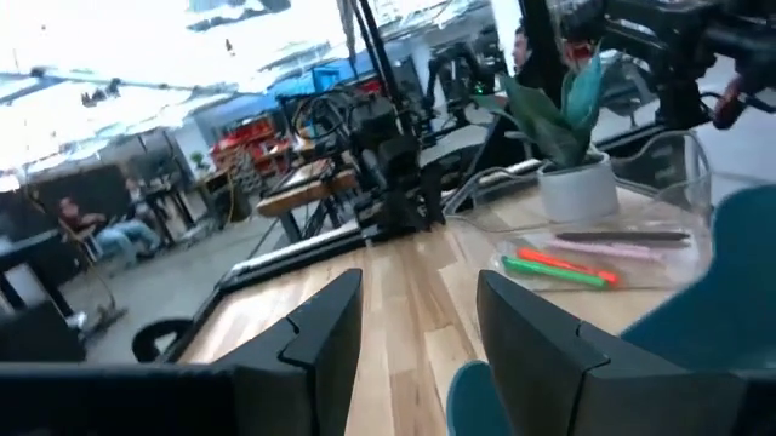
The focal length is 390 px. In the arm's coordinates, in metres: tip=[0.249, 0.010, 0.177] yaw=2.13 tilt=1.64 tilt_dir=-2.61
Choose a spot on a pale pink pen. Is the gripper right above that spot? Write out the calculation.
Pale pink pen: pixel (643, 253)
Spot straight below the gripper: below the picture
Error right in the picture ~ 0.221 m
Error up in the picture ~ 0.310 m
Picture right, in the arm's axes = (cos(yaw), sin(yaw)) = (cos(2.13), sin(2.13)) = (-0.531, 0.848)
Picture up, in the arm's axes = (-sin(yaw), cos(yaw)) = (-0.848, -0.531)
Move = error right * picture right + error up * picture up = 0.221 * (-0.531, 0.848) + 0.310 * (-0.848, -0.531) = (-0.380, 0.023) m
New position = tip + move = (0.249, 0.010) + (-0.380, 0.023) = (-0.131, 0.033) m
Length of the move = sqrt((-0.380)**2 + 0.023**2) = 0.381 m
Lined up (within 0.02 m)? 0.381 >= 0.02, so no
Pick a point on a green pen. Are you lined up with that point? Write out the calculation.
Green pen: pixel (518, 265)
Spot straight below the gripper: below the picture
Error right in the picture ~ 0.094 m
Error up in the picture ~ 0.361 m
Picture right, in the arm's axes = (cos(yaw), sin(yaw)) = (cos(2.13), sin(2.13)) = (-0.531, 0.848)
Picture up, in the arm's axes = (-sin(yaw), cos(yaw)) = (-0.848, -0.531)
Move = error right * picture right + error up * picture up = 0.094 * (-0.531, 0.848) + 0.361 * (-0.848, -0.531) = (-0.356, -0.112) m
New position = tip + move = (0.249, 0.010) + (-0.356, -0.112) = (-0.107, -0.102) m
Length of the move = sqrt((-0.356)**2 + (-0.112)**2) = 0.373 m
Lined up (within 0.02 m)? 0.373 >= 0.02, so no
